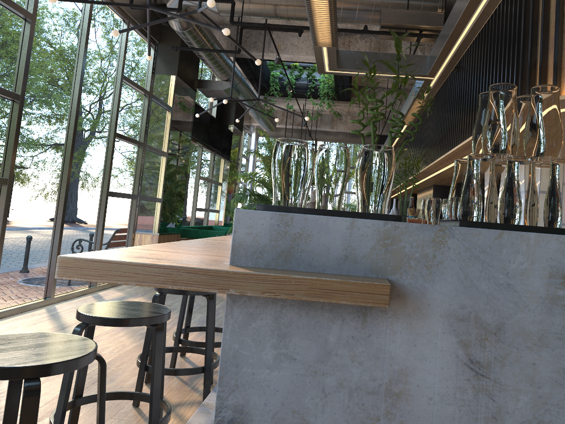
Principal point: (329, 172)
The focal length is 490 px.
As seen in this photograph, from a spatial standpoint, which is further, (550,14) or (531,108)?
(550,14)

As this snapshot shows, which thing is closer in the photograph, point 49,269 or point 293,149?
point 293,149

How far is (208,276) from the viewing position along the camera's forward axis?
1189 mm

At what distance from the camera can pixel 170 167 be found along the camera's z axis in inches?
308

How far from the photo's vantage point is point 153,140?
7693 millimetres

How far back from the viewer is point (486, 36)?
4329 mm

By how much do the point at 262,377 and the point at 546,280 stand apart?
2.56 ft

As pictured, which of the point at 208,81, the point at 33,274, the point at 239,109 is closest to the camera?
the point at 33,274

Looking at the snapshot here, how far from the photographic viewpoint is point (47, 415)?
2696 mm

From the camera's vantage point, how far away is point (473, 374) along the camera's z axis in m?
1.26

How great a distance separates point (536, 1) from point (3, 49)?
4588mm

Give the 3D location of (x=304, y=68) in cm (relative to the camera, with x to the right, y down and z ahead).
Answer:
(-60, -255, 1196)

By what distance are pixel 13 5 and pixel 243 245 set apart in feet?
15.0

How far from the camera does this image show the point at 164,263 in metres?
1.23

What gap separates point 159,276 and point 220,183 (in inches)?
420

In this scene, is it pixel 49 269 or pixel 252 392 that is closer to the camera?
pixel 252 392

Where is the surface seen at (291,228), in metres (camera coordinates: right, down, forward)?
(-0.10, 0.15, 1.31)

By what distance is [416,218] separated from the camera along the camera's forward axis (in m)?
4.11

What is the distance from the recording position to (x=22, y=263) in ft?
16.6

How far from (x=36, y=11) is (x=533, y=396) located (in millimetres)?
5450

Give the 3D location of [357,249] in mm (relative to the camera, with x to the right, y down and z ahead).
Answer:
(75, 203, 1301)

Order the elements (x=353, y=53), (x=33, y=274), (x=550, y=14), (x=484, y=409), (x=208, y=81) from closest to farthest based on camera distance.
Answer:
(x=484, y=409), (x=550, y=14), (x=353, y=53), (x=33, y=274), (x=208, y=81)

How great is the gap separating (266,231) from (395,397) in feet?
1.78
